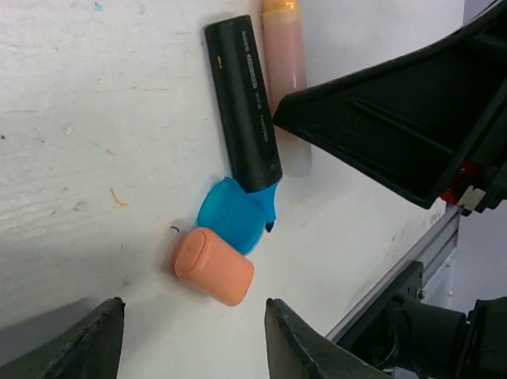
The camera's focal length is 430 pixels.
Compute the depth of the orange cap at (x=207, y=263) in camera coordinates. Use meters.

It's 0.173 m away.

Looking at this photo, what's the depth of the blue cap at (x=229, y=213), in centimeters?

Estimated at 19.4 cm.

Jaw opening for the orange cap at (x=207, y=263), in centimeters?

About 2.2 cm, judging by the image.

